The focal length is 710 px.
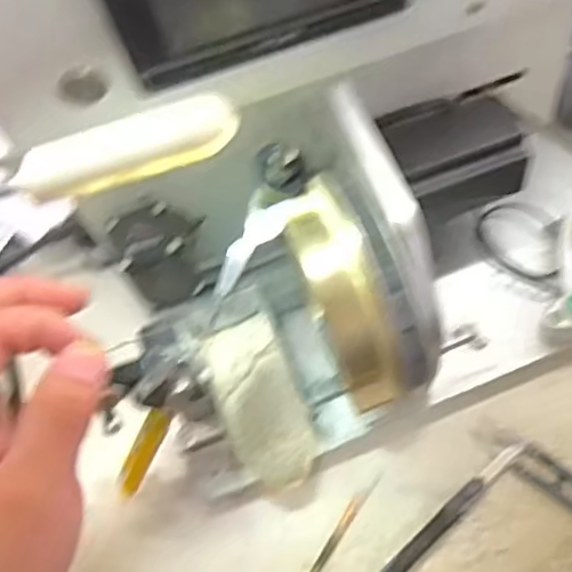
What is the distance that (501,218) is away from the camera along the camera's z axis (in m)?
0.52

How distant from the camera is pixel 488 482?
446 mm

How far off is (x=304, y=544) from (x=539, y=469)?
16.0 cm

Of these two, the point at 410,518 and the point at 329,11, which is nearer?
the point at 329,11

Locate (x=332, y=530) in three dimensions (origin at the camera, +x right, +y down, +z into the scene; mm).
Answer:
(32, 158, 453)

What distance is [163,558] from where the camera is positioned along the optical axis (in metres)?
0.47

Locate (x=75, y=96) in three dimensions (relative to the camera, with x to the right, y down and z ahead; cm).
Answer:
(-9.2, -8.5, 33.7)

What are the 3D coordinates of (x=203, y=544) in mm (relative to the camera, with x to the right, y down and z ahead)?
(-51, 168, 466)

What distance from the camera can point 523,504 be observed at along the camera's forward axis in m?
0.44

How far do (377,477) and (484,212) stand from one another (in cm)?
21.1

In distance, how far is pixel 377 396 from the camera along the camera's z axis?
0.35 metres

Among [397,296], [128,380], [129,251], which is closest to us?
[397,296]

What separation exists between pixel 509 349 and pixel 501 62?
0.20 meters

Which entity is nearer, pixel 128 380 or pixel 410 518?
pixel 128 380

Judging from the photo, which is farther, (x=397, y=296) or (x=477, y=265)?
(x=477, y=265)

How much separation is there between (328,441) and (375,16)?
259 mm

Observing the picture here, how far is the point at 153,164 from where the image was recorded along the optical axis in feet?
0.89

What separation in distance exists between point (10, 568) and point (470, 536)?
282mm

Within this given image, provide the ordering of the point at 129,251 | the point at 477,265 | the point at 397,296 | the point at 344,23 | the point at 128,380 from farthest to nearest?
the point at 477,265 → the point at 129,251 → the point at 128,380 → the point at 344,23 → the point at 397,296

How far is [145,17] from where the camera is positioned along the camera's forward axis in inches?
12.21

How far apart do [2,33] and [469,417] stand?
351 millimetres

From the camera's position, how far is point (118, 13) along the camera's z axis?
0.31 metres

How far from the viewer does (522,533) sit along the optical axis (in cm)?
43.3
